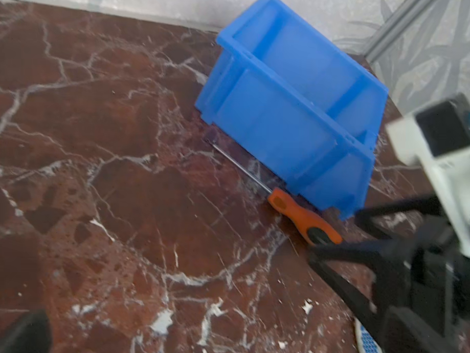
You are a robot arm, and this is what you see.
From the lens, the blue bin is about 36 centimetres away.
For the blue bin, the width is 20 centimetres.
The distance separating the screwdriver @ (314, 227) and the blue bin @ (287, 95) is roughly 14 centimetres.
